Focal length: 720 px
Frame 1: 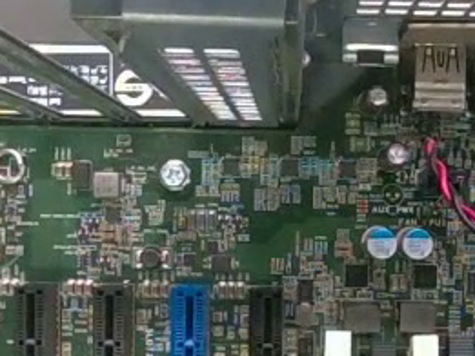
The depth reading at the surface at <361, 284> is 0.193 metres.
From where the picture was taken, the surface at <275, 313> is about 0.192 metres away.
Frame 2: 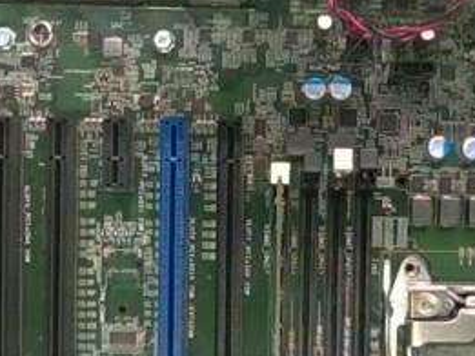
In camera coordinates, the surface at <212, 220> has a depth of 0.269 metres.
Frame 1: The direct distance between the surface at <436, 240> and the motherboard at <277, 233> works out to 0.044 metres.
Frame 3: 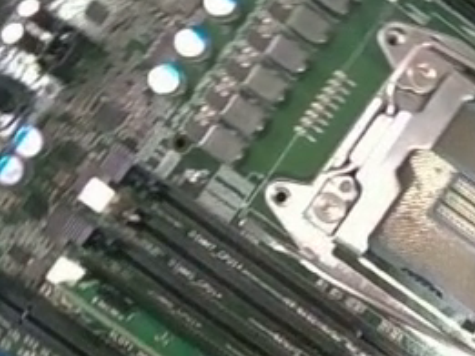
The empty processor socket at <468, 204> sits 0.202 metres from the camera.
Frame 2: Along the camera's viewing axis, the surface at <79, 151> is 0.274 metres out.
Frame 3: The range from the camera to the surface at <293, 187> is 0.205 metres.
